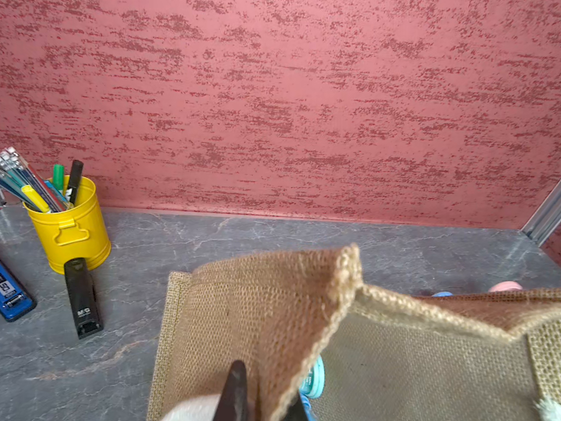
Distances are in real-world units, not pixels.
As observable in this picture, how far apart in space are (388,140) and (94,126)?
1.770ft

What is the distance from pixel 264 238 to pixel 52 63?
44.5cm

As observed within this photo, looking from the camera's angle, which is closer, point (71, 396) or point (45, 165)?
point (71, 396)

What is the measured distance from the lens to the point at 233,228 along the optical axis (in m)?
0.572

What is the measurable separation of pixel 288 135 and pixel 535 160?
20.35 inches

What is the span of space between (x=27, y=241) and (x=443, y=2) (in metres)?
0.757

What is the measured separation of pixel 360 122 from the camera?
54.2 centimetres

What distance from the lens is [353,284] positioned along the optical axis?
0.077 m

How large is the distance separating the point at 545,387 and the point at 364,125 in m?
0.458

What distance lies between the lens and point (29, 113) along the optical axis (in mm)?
470

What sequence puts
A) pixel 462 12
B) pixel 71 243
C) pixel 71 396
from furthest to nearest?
pixel 462 12
pixel 71 243
pixel 71 396

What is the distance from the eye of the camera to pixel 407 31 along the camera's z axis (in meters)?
0.464

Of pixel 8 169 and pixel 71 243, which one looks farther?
pixel 71 243

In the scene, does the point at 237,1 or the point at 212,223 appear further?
the point at 212,223

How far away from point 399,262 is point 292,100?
1.131 feet

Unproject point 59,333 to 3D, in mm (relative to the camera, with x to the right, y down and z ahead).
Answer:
(-296, 153, 364)

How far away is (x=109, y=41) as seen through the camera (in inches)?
16.64

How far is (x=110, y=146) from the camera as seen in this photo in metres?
0.518

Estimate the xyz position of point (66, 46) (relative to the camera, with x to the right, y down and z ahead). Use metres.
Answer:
(-0.331, -0.236, 0.421)

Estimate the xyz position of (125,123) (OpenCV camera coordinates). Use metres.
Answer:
(-0.278, -0.146, 0.495)

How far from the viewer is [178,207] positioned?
59.9cm

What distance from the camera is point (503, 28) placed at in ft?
1.577

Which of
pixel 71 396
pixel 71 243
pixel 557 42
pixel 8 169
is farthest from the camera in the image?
pixel 557 42
